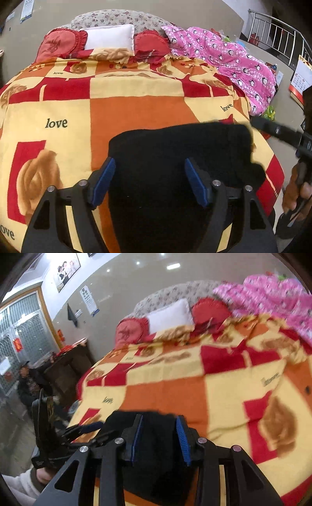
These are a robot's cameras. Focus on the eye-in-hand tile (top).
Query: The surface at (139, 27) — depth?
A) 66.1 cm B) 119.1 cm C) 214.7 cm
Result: A
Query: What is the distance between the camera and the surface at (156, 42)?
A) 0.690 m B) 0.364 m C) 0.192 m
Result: A
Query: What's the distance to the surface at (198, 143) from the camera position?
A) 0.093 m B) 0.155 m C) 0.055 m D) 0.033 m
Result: B
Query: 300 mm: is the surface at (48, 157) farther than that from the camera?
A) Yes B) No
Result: B
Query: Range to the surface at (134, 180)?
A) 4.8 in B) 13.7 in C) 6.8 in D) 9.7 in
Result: A
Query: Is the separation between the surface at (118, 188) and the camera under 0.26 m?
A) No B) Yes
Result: B
